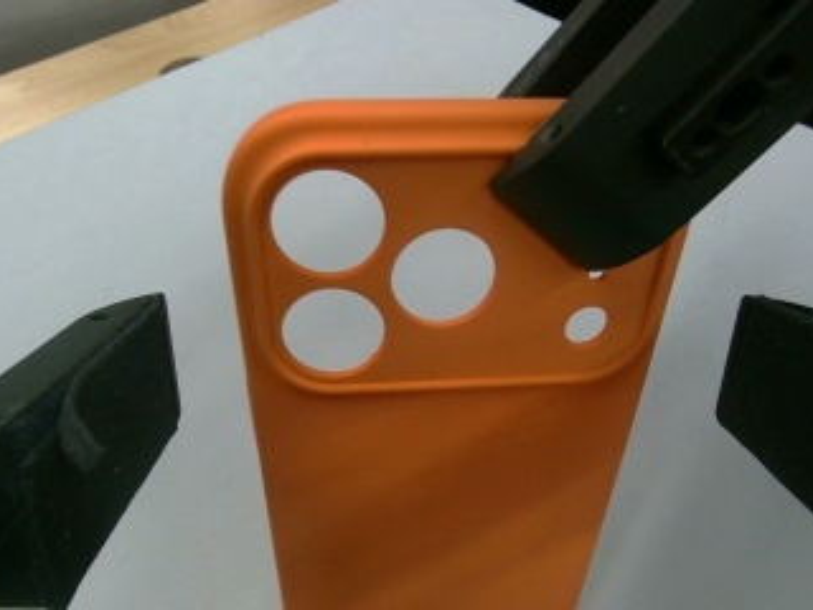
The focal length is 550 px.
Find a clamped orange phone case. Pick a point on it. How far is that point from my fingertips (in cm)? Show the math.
Where the fingertips would meet: pixel (437, 314), depth: about 11.2 cm
Clamped orange phone case: pixel (443, 451), depth: about 8.9 cm
Forward = object depth - fingertip depth = 8.9 - 11.2 = -2.3 cm
Right of the fingertips: about -0.1 cm
Down from the fingertips: about 2.2 cm
Straight-line distance = sqrt(forward^2 + right^2 + down^2) = sqrt((-2.3)^2 + (-0.1)^2 + 2.2^2) = 3.2 cm
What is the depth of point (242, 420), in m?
0.219
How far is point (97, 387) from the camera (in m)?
0.082
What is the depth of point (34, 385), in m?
0.073
